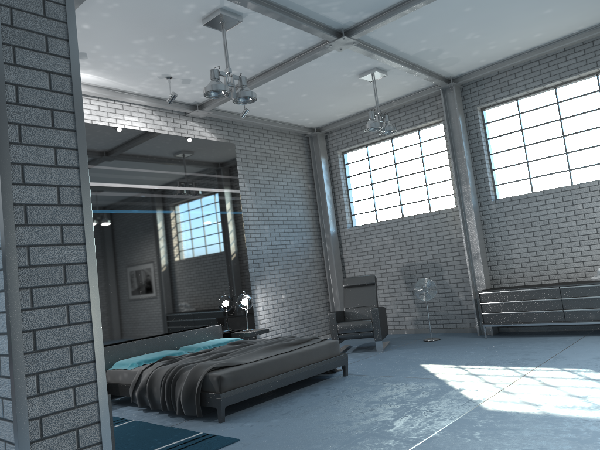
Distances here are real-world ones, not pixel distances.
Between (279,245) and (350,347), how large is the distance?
2.16 metres

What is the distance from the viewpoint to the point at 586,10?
20.8 feet

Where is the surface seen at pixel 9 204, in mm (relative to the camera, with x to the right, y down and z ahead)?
(-982, -70, 1755)

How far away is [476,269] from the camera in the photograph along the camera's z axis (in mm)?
7956

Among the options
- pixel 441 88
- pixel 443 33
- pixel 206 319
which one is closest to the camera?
pixel 443 33

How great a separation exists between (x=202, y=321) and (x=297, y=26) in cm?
426

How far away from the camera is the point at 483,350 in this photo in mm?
6607

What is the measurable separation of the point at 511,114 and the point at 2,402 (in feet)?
25.9

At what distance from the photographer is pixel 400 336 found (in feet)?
29.1

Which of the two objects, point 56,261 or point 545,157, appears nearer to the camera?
point 56,261

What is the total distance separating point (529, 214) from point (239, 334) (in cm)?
460

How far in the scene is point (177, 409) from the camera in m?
4.96

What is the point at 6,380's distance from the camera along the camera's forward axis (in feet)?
5.72

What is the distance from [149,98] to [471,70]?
481cm

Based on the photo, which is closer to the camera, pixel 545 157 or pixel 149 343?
pixel 149 343

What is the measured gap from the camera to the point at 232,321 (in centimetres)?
792

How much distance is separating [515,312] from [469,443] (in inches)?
169

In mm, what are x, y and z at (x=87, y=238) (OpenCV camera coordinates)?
(-792, 51, 1938)

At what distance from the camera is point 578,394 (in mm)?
4215

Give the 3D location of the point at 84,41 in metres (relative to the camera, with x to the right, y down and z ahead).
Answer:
(-2.33, -1.97, 5.60)

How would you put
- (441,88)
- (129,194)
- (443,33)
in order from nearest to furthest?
1. (443,33)
2. (129,194)
3. (441,88)

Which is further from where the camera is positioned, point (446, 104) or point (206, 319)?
point (446, 104)

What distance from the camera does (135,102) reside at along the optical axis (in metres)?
7.21
